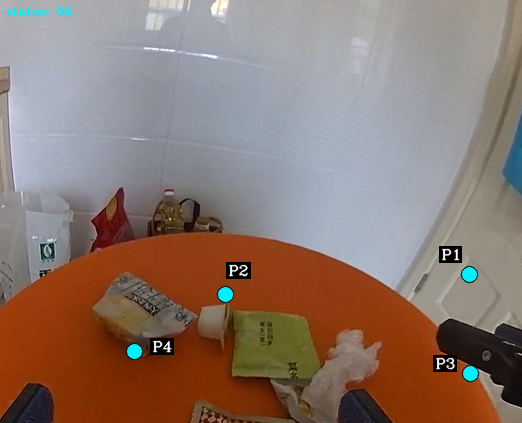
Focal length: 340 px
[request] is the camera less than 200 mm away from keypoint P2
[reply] no
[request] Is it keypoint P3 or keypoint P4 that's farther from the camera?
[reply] keypoint P3
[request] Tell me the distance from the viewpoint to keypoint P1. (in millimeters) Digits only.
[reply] 1184
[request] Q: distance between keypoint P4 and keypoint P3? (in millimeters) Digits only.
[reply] 384
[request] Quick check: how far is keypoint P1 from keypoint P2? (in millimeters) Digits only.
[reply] 1212
